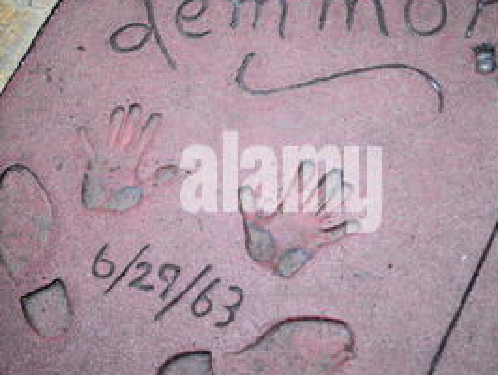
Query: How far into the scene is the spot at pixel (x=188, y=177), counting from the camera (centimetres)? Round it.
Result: Roughly 143 centimetres from the viewpoint.
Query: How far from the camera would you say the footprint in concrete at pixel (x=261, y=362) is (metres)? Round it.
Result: Close to 1.33 metres.
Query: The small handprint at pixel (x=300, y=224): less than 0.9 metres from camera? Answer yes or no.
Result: No.
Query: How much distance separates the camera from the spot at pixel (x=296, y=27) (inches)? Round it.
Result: Approximately 58 inches.
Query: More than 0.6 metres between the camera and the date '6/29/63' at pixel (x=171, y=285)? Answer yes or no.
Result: Yes.
